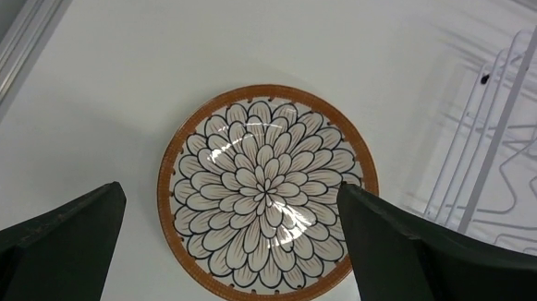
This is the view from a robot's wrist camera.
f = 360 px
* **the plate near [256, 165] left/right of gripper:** right
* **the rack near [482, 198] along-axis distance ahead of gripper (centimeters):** 11.7
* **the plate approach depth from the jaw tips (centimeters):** 13.3
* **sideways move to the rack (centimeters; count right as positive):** 25.7
